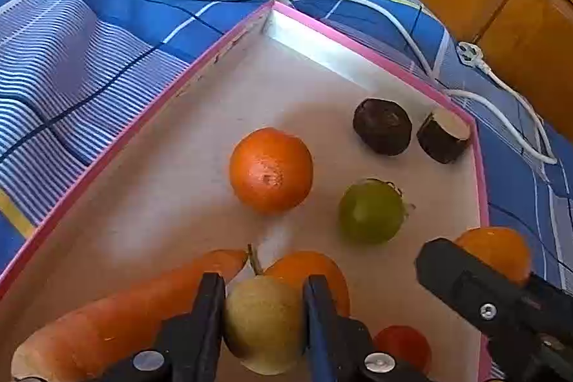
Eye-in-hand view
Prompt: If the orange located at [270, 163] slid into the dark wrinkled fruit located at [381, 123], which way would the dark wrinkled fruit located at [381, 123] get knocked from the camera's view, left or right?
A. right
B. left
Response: A.

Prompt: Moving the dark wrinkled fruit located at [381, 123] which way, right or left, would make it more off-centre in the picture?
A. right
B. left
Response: A.

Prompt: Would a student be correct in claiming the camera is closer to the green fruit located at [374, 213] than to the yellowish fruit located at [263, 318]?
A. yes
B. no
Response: B.

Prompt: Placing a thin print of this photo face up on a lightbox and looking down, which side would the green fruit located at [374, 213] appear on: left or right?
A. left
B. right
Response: B.

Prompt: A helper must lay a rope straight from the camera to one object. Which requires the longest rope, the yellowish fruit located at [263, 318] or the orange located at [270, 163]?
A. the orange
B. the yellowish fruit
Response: A.

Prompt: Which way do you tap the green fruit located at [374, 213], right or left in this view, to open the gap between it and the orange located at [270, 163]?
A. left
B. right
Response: B.

